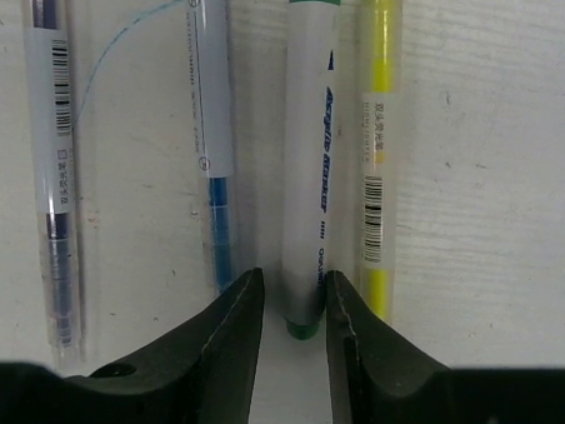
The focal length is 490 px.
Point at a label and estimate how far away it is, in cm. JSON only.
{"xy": [45, 45], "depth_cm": 12.3}
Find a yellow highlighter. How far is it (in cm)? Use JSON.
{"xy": [381, 11], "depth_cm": 12.2}
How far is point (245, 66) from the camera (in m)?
0.128
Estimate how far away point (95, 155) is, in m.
0.137
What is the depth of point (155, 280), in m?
0.150
